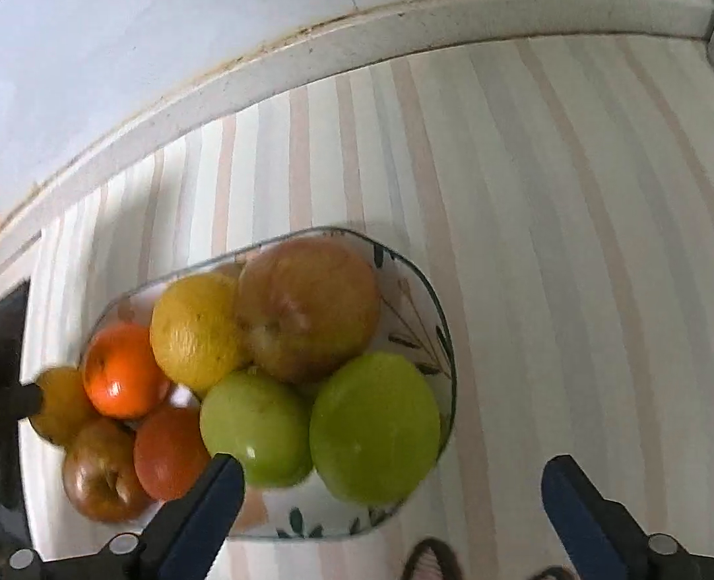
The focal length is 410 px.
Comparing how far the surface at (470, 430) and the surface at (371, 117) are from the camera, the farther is the surface at (371, 117).
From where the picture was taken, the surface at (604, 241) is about 19.3 centimeters away.
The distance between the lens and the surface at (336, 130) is 27.2 centimeters.
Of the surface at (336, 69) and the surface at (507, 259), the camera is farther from the surface at (336, 69).
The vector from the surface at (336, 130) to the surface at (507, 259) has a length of 14.9 centimeters.
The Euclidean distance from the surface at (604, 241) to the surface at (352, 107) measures 19.0 centimeters.
